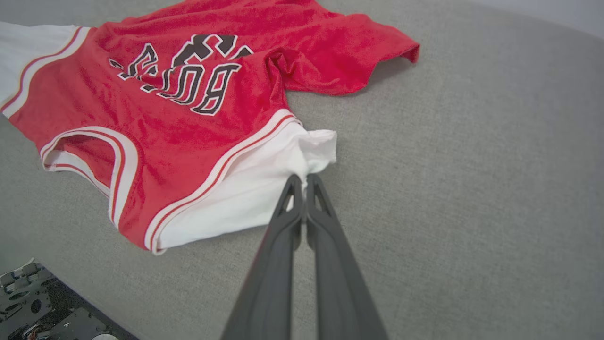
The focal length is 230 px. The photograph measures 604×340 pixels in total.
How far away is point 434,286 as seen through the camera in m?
0.179

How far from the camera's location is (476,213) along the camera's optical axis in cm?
19.2

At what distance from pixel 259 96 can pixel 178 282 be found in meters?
0.189

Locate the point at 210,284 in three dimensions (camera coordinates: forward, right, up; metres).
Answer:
(0.200, -0.079, -0.103)

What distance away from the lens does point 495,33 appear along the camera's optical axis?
261mm

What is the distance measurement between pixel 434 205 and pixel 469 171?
0.047 m

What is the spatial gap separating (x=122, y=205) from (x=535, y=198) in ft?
1.210

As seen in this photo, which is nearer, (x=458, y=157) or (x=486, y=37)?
(x=458, y=157)

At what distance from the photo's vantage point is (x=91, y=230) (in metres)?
0.228

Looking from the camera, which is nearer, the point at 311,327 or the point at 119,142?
the point at 311,327

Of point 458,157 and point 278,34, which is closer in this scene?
point 458,157

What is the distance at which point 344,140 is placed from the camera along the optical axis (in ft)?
0.720

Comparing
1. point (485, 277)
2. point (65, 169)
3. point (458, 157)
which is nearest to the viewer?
point (485, 277)

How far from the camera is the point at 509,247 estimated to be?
0.182m

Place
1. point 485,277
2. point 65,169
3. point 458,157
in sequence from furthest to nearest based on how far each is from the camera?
point 65,169
point 458,157
point 485,277

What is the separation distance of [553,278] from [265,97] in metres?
0.293

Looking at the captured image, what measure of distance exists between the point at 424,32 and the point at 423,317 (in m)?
0.293

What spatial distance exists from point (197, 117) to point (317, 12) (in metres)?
0.182

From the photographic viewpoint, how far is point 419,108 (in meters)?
0.227

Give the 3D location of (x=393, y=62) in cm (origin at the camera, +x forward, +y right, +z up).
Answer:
(24.8, 10.1, 11.4)

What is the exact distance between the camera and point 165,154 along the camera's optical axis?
0.735 ft

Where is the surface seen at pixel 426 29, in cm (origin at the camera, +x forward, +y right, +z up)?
(26.7, 15.0, 16.3)

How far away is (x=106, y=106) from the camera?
25.4 cm
